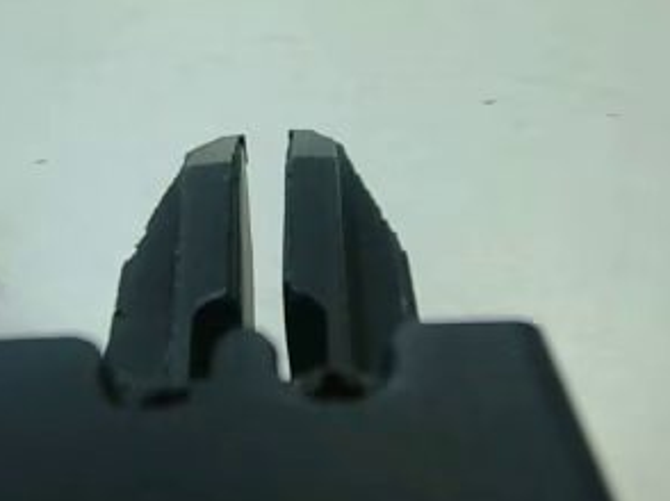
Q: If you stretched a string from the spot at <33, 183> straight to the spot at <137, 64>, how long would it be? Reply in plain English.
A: approx 0.070 m
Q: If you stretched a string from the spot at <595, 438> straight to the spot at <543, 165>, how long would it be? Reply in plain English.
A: approx 0.087 m
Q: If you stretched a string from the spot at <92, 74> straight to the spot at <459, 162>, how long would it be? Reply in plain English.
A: approx 0.146 m
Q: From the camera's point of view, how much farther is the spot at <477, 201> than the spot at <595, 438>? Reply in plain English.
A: Roughly 0.046 m farther from the camera.
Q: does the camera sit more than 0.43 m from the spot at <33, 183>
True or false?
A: false
